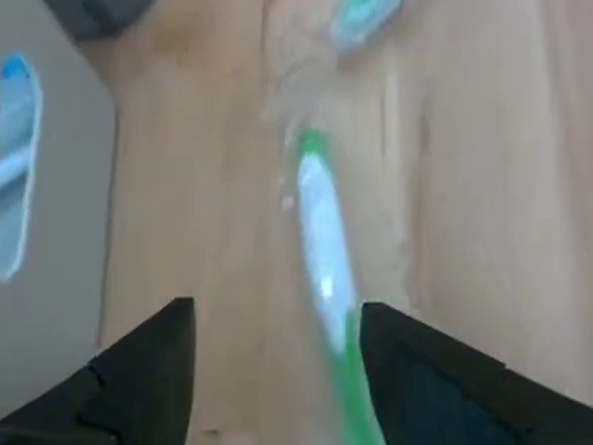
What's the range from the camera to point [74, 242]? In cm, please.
~15.5 cm

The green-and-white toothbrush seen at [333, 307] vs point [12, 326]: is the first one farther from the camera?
Yes

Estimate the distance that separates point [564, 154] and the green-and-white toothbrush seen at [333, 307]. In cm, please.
~8.0 cm

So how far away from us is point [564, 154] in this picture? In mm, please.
~163 mm

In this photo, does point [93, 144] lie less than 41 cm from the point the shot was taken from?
Yes

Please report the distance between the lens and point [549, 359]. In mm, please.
~150 mm

